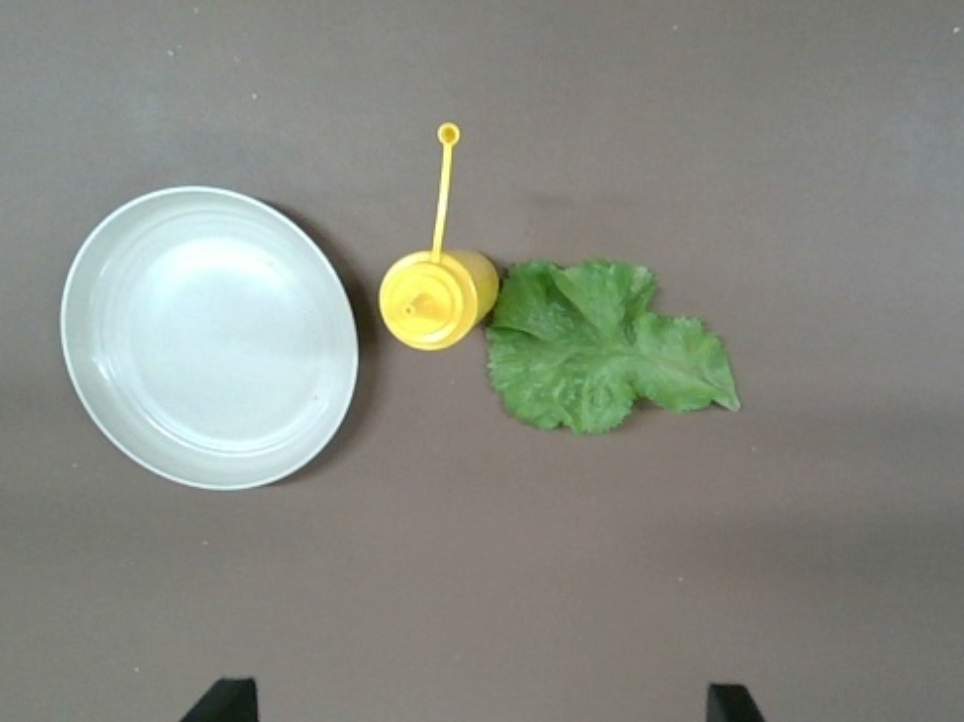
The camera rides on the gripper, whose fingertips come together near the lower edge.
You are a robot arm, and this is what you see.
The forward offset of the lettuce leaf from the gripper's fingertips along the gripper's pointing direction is 344 millimeters.
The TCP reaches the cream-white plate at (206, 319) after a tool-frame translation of 209 millimeters left, 88 millimeters up and 363 millimeters forward.
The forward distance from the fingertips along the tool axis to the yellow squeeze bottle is 204 millimeters.
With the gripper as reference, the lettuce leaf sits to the right.
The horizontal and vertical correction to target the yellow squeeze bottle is 35 millimeters left and 97 millimeters up.
